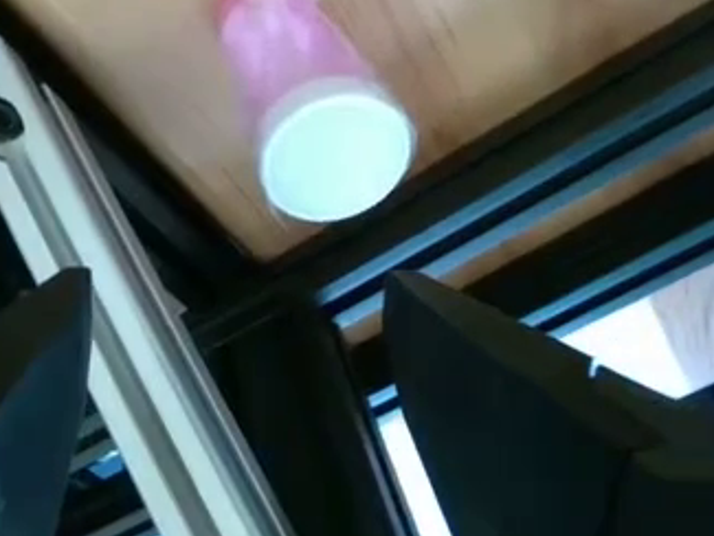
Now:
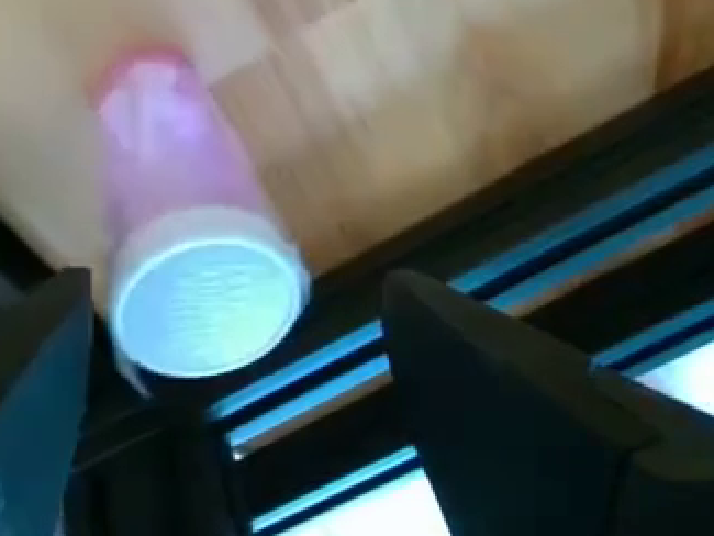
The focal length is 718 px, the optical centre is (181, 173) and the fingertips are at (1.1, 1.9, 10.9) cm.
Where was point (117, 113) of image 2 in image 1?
[239, 29]
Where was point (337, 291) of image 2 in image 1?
[430, 186]
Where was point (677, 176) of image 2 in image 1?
out of view
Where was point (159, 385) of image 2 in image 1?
[289, 258]
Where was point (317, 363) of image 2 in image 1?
[415, 248]
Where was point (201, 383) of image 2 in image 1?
[323, 251]
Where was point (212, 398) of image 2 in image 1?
[319, 284]
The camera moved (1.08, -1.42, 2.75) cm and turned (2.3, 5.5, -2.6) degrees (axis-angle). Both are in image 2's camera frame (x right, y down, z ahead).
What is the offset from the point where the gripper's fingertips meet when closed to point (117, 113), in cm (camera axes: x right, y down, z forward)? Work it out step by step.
Same point in image 1: (239, 29)
Lens distortion: small
With the camera's turn undone = (239, 29) rotated by (-2.3, -5.5, 2.6) degrees = (176, 60)
Parallax in x = 176 - 117 = 59 px
Pixels from centre = 176 - 181 = -5 px
Depth = (focal length × move right - pixels from centre × move ahead) / parallax = (718 × 1.08 - (-5) × 2.75) / 59 = (775.44 - (-13.75)) / 59 = 789.19 / 59 = 13.4 cm
Right of the camera = (x - centre x) × depth / focal length = (117 - 181) × 13.4 / 718 = -1.2 cm
Down from the camera = (y - centre y) × depth / focal length = (113 - 173) × 13.4 / 718 = -1.1 cm
Offset = (right, down, depth) - fingertips = (-1.2, -1.1, 13.4) - (1.1, 1.9, 10.9) = (-2.3, -3.0, 2.5) cm
Between the fingers? no
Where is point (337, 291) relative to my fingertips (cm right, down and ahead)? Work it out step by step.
Same point in image 1: (430, 186)
Lens distortion: small
With the camera's turn undone = (430, 186) rotated by (-2.3, -5.5, 2.6) degrees = (354, 224)
Parallax in y = 224 - 291 = -67 px
Pixels from centre = 224 - 173 = 51 px
Depth = (focal length × move down - pixels from centre × move ahead) / parallax = (718 × (-1.42) - 51 × 2.75) / (-67) = (-1019.56 - 140.25) / (-67) = -1159.81 / (-67) = 17.3 cm
Right of the camera = (x - centre x) × depth / focal length = (337 - 181) × 17.3 / 718 = 3.8 cm
Down from the camera = (y - centre y) × depth / focal length = (291 - 173) × 17.3 / 718 = 2.8 cm
Offset = (right, down, depth) - fingertips = (3.8, 2.8, 17.3) - (1.1, 1.9, 10.9) = (2.7, 0.9, 6.4) cm
Between the fingers? no
